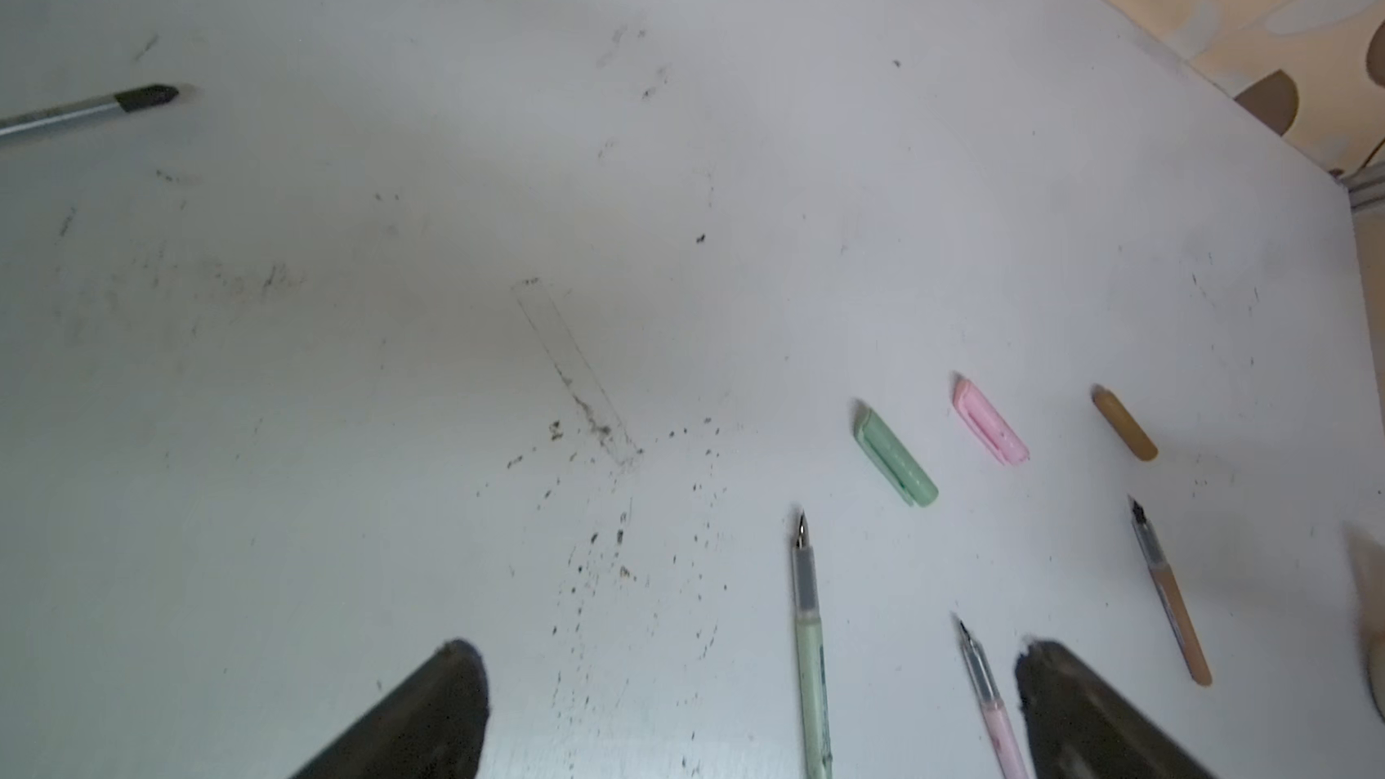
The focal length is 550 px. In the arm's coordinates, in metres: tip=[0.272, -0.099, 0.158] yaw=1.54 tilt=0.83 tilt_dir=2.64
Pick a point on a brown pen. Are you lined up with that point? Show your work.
Brown pen: pixel (1158, 561)
Spot straight below the gripper: (588, 582)
Error right in the picture ≈ 0.366 m
Error up in the picture ≈ -0.007 m (measured in the arm's xy plane; from this camera angle, the point appears above the landing spot)
Picture right, in the arm's axes = (cos(yaw), sin(yaw)) = (cos(1.54), sin(1.54)) = (0.031, 1.000)
Picture up, in the arm's axes = (-sin(yaw), cos(yaw)) = (-1.000, 0.031)
Move = error right · picture right + error up · picture up = 0.366 · (0.031, 1.000) + (-0.007) · (-1.000, 0.031) = (0.018, 0.366) m
New position = tip + move = (0.272, -0.099) + (0.018, 0.366) = (0.290, 0.267) m
Length of the move = √(0.018² + 0.366²) = 0.366 m
Lined up (within 0.02 m)? 0.366 ≥ 0.02, so no
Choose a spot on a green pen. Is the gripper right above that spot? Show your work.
Green pen: pixel (809, 623)
Spot straight below the gripper: (588, 582)
Error right in the picture ≈ 0.099 m
Error up in the picture ≈ -0.021 m
Picture right, in the arm's axes = (cos(yaw), sin(yaw)) = (cos(1.54), sin(1.54)) = (0.031, 1.000)
Picture up, in the arm's axes = (-sin(yaw), cos(yaw)) = (-1.000, 0.031)
Move = error right · picture right + error up · picture up = 0.099 · (0.031, 1.000) + (-0.021) · (-1.000, 0.031) = (0.024, 0.098) m
New position = tip + move = (0.272, -0.099) + (0.024, 0.098) = (0.296, -0.001) m
Length of the move = √(0.024² + 0.098²) = 0.101 m
Lined up (within 0.02 m)? 0.101 ≥ 0.02, so no
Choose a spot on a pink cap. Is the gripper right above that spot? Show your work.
Pink cap: pixel (972, 405)
Spot straight below the gripper: (588, 582)
Error right in the picture ≈ 0.209 m
Error up in the picture ≈ 0.080 m
Picture right, in the arm's axes = (cos(yaw), sin(yaw)) = (cos(1.54), sin(1.54)) = (0.031, 1.000)
Picture up, in the arm's axes = (-sin(yaw), cos(yaw)) = (-1.000, 0.031)
Move = error right · picture right + error up · picture up = 0.209 · (0.031, 1.000) + 0.080 · (-1.000, 0.031) = (-0.074, 0.211) m
New position = tip + move = (0.272, -0.099) + (-0.074, 0.211) = (0.198, 0.112) m
Length of the move = √((-0.074)² + 0.211²) = 0.224 m
Lined up (within 0.02 m)? 0.224 ≥ 0.02, so no
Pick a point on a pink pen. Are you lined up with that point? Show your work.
Pink pen: pixel (994, 712)
Spot straight below the gripper: (588, 582)
Error right in the picture ≈ 0.213 m
Error up in the picture ≈ -0.072 m
Picture right, in the arm's axes = (cos(yaw), sin(yaw)) = (cos(1.54), sin(1.54)) = (0.031, 1.000)
Picture up, in the arm's axes = (-sin(yaw), cos(yaw)) = (-1.000, 0.031)
Move = error right · picture right + error up · picture up = 0.213 · (0.031, 1.000) + (-0.072) · (-1.000, 0.031) = (0.079, 0.211) m
New position = tip + move = (0.272, -0.099) + (0.079, 0.211) = (0.351, 0.112) m
Length of the move = √(0.079² + 0.211²) = 0.225 m
Lined up (within 0.02 m)? 0.225 ≥ 0.02, so no
